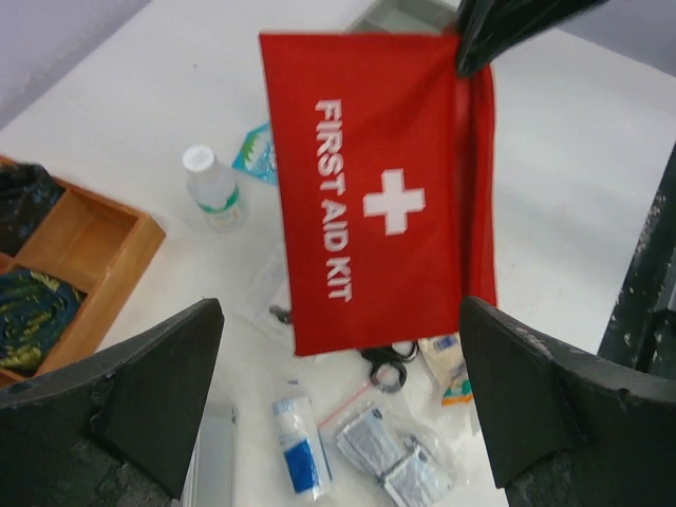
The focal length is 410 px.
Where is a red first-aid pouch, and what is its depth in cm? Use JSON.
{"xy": [383, 137], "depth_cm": 23.3}
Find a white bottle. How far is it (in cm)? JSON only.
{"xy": [212, 185], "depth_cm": 37.5}
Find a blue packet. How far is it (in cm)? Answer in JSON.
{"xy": [257, 161], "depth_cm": 46.3}
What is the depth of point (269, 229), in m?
0.443
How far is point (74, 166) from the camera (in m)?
0.472
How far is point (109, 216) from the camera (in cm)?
42.9
